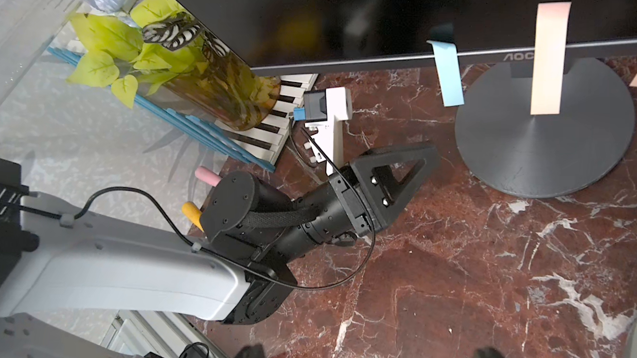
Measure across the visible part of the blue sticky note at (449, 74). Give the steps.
True size ≈ 6.0 cm
Edges: (441, 42), (457, 105)
Size in the image = √((457 − 441)² + (105 − 42)²) = 65 px
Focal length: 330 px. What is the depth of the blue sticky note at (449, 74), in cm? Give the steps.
Depth = focal length × true size / size in the image = 330 × 6.0 / 65 = 30.5 cm
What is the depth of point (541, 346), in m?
0.33
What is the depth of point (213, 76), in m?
0.56
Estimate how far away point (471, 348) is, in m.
0.36
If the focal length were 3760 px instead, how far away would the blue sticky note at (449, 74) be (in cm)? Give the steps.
Depth = focal length × true size / size in the image = 3760 × 6.0 / 65 = 347.1 cm
